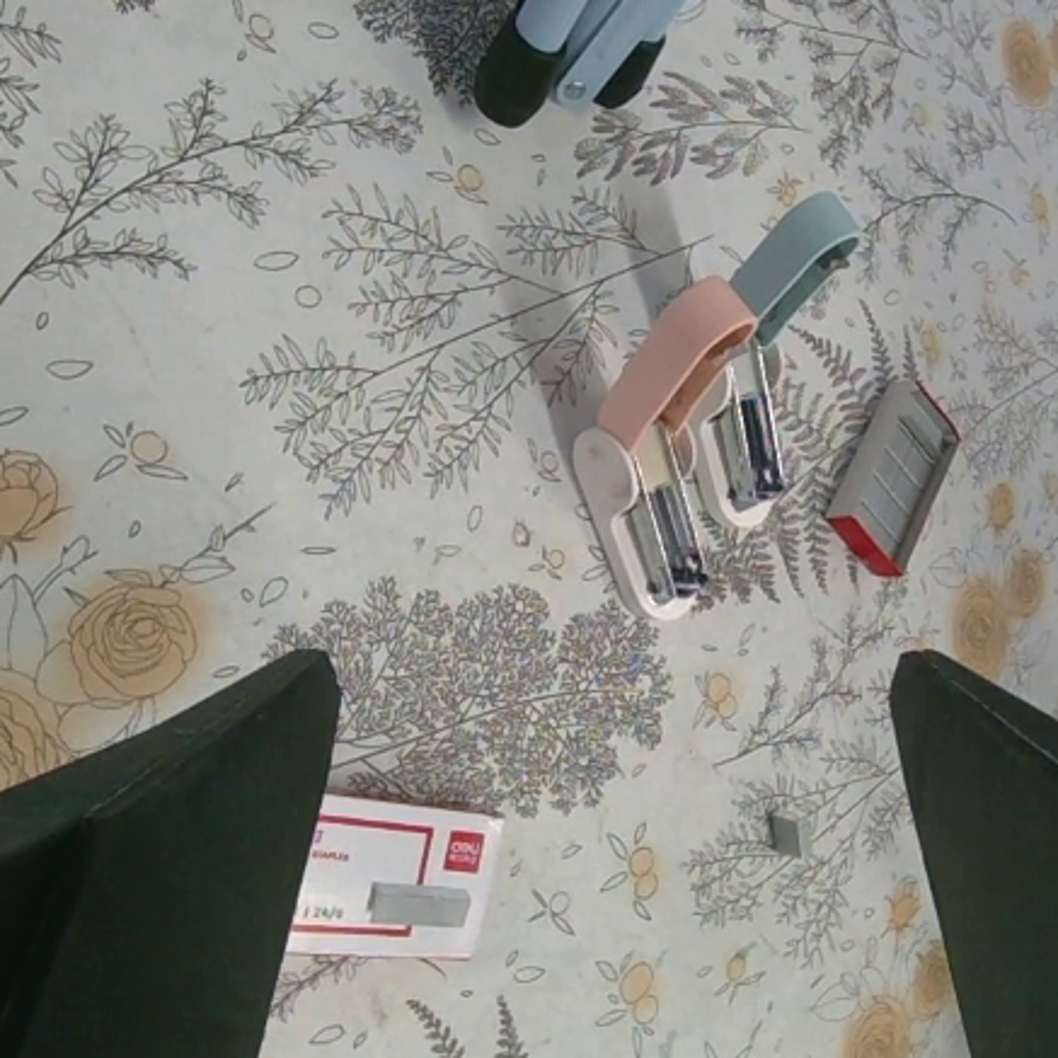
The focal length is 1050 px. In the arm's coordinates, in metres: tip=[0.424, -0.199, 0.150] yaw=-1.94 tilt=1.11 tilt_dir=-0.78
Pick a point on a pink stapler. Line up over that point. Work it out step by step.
Pink stapler: at (633, 456)
Where the gripper would land: (275, 644)
Offset right in the image ≈ 0.090 m
Offset up in the image ≈ 0.052 m
Image right, in the arm's axes = (cos(yaw), sin(yaw)) = (cos(-1.94), sin(-1.94)) = (-0.361, -0.933)
Image up, in the arm's axes = (-sin(yaw), cos(yaw)) = (0.933, -0.361)
Move = offset right × image right + offset up × image up = 0.090 × (-0.361, -0.933) + 0.052 × (0.933, -0.361) = (0.016, -0.103) m
New position = tip + move = (0.424, -0.199) + (0.016, -0.103) = (0.440, -0.302) m
Distance to move = √(0.016² + (-0.103)²) = 0.104 m
Lined up to begin with (within 0.02 m)? 0.104 ≥ 0.02, so no
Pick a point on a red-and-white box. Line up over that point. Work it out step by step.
Red-and-white box: at (383, 843)
Where the gripper would land: (275, 644)
Offset right in the image ≈ 0.023 m
Offset up in the image ≈ -0.048 m
Image right, in the arm's axes = (cos(yaw), sin(yaw)) = (cos(-1.94), sin(-1.94)) = (-0.361, -0.933)
Image up, in the arm's axes = (-sin(yaw), cos(yaw)) = (0.933, -0.361)
Move = offset right × image right + offset up × image up = 0.023 × (-0.361, -0.933) + (-0.048) × (0.933, -0.361) = (-0.053, -0.004) m
New position = tip + move = (0.424, -0.199) + (-0.053, -0.004) = (0.371, -0.203) m
Distance to move = √((-0.053)² + (-0.004)²) = 0.053 m
Lined up to begin with (within 0.02 m)? 0.053 ≥ 0.02, so no
